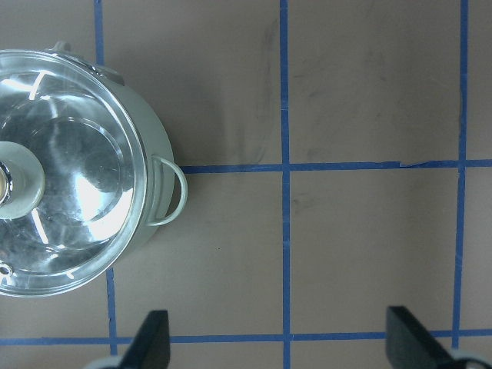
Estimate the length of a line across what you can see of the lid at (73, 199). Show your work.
Actual size ≈ 21.9 cm
Edge pixels: (73, 63), (73, 287)
Apparent size = 287 − 63 = 224 px
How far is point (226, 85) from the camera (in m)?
0.466
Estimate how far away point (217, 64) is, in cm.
46.4
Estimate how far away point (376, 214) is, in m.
0.481
